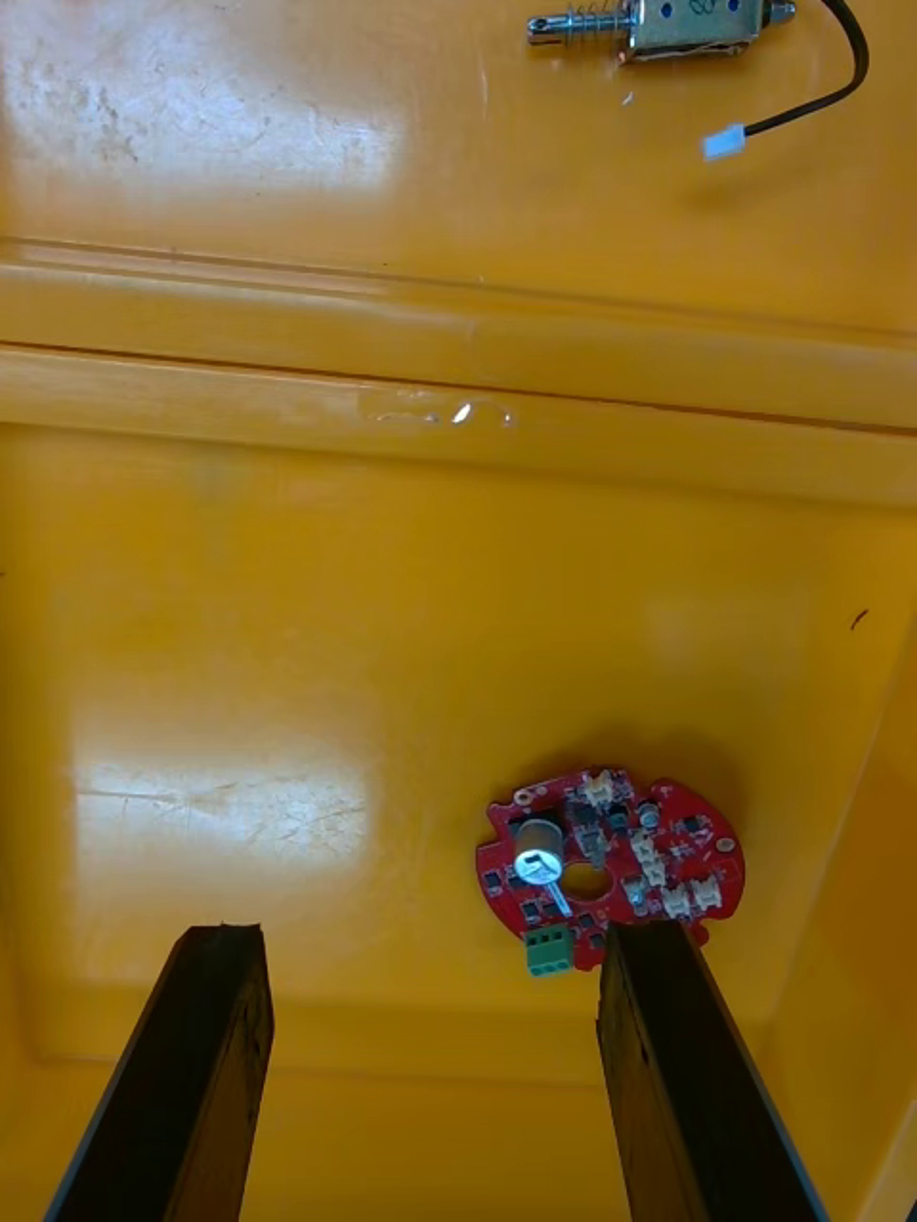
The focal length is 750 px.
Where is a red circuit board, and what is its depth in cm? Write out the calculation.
Pixel: (702, 863)
Edges: (483, 893), (736, 836)
Apparent size = √((736 - 483)² + (893 - 836)²) = 259 px
Real size ≈ 9.0 cm
Depth = focal length × real size / apparent size = 750 × 9.0 / 259 = 26.1 cm
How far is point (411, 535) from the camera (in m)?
0.23
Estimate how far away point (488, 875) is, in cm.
26.7
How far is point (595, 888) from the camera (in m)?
0.27
